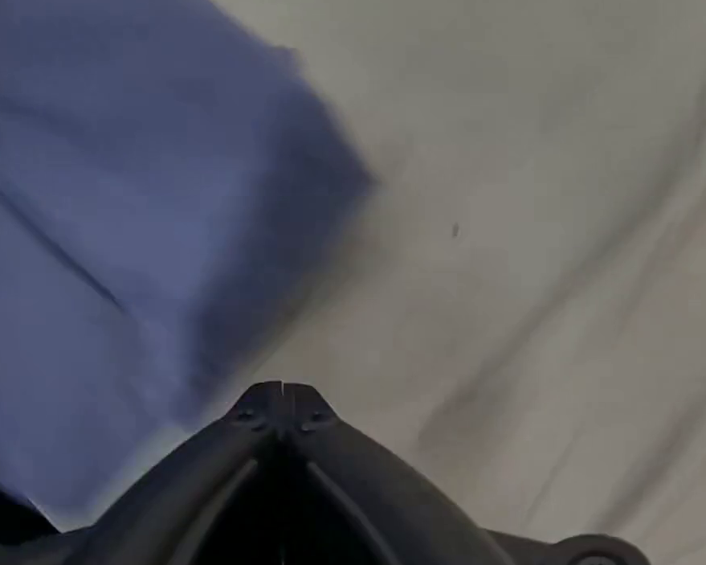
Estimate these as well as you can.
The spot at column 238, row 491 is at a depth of 75 mm.
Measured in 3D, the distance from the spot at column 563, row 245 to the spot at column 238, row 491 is 154 mm.
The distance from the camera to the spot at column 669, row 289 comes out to 167 mm.
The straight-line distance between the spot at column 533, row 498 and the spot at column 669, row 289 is 99 mm.
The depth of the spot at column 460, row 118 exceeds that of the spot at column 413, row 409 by 37 mm.
